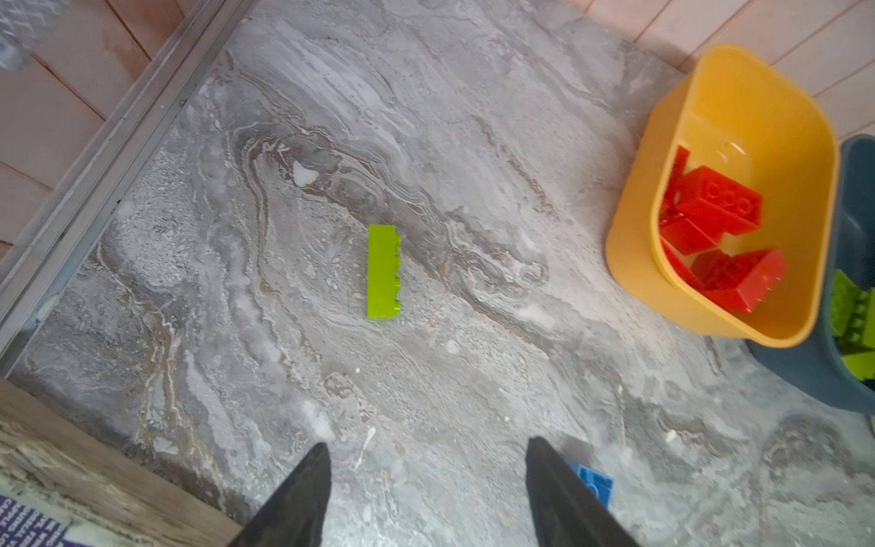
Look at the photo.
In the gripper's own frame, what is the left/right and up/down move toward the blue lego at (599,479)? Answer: Right 13.0 centimetres, down 14.6 centimetres
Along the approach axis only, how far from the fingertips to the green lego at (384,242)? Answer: 14.7 centimetres
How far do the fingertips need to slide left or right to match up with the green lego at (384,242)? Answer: Left 3.3 centimetres
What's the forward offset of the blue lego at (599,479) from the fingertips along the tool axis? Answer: 8.2 centimetres
